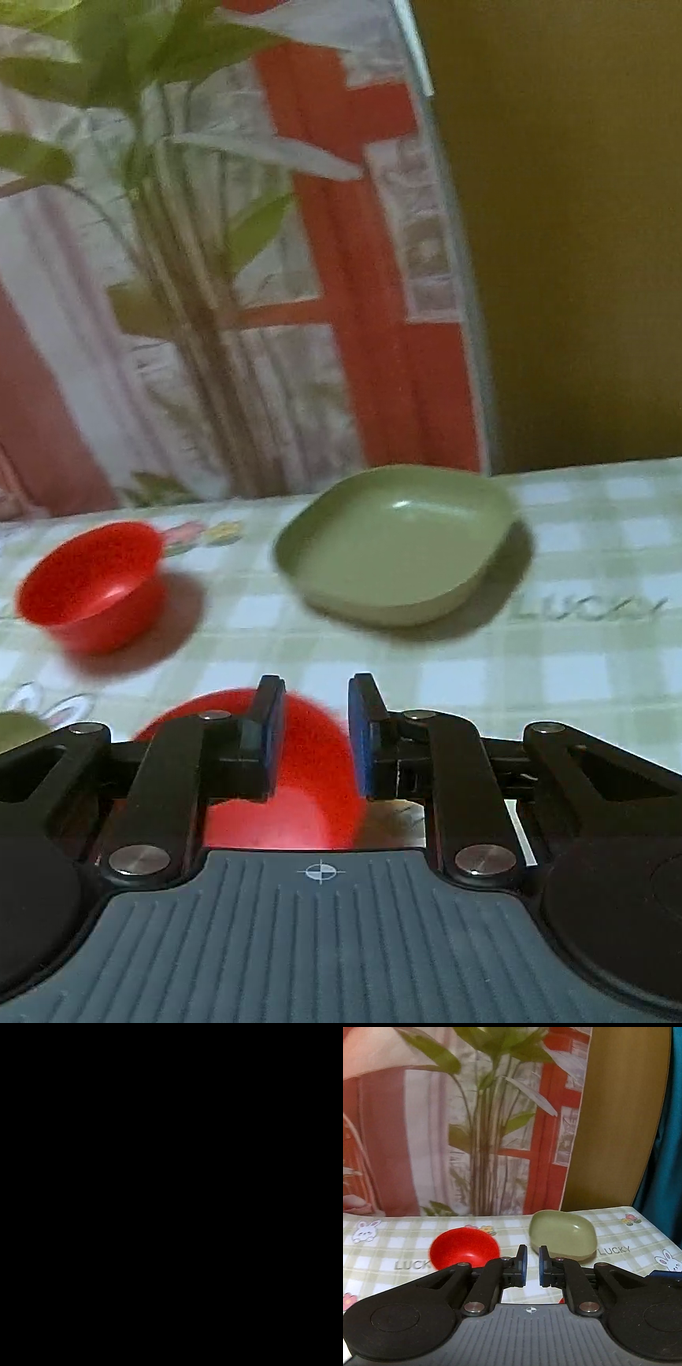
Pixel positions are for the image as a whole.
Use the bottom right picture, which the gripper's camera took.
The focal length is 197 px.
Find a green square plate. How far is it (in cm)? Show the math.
Position in the image: (562, 1235)
Edges: (528, 1229), (597, 1241)
Span in pixels = sqrt((597 - 528)**2 + (1241 - 1229)**2) = 70 px
True span ~ 14.9 cm
Distance = focal length * true span / span in pixels = 197 * 14.9 / 70 = 41.9 cm
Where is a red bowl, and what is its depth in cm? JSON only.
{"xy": [465, 1248], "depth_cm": 33.8}
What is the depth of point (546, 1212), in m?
0.465
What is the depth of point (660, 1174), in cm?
54.3
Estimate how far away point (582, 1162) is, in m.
0.530
